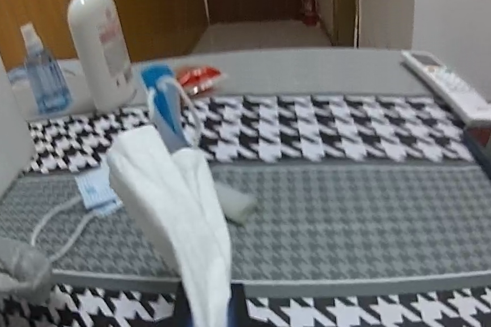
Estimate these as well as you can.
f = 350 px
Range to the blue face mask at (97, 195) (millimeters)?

256

